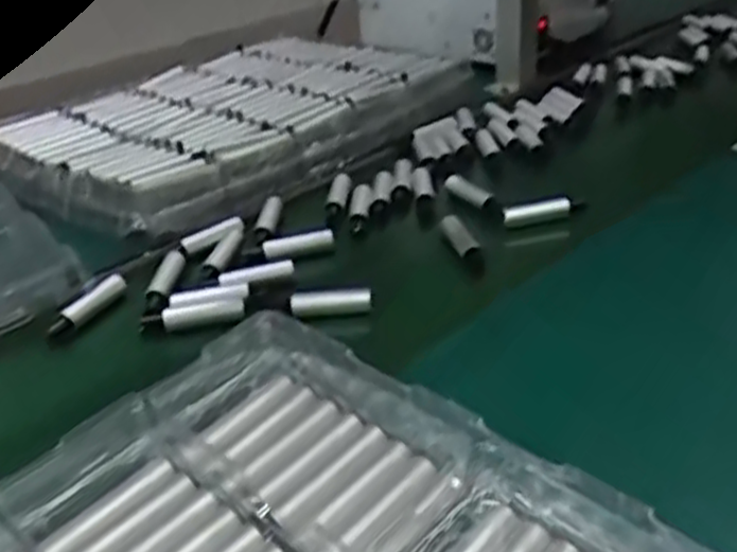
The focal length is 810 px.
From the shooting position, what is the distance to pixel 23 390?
668 millimetres

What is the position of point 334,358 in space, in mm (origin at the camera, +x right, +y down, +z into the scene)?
(-21, 52, 506)

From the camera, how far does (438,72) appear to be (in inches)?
40.47

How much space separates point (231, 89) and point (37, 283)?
1.423ft

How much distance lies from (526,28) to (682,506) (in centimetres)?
60.7

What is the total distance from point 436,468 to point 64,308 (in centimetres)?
36.0

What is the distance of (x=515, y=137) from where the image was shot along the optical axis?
3.019ft

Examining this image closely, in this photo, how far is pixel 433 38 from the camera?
1205mm

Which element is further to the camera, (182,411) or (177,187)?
(177,187)

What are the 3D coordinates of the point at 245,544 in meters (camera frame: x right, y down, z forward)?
(-0.066, 0.143, 0.435)

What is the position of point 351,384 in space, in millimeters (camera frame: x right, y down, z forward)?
(-10, 67, 501)

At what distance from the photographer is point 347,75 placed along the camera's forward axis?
3.328 ft

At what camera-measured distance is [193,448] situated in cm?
45.7

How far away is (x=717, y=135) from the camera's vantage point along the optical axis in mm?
1050

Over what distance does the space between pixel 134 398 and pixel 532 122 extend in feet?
2.098

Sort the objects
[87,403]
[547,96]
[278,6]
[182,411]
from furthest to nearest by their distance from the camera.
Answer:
[278,6] → [547,96] → [87,403] → [182,411]

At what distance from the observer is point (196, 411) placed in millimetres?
515

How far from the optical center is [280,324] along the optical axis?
21.13 inches

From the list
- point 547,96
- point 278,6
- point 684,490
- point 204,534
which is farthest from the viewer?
point 278,6

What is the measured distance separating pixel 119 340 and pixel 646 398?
1.690 ft

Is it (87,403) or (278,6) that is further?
(278,6)

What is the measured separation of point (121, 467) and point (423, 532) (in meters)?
0.185

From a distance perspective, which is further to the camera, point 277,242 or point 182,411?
point 277,242
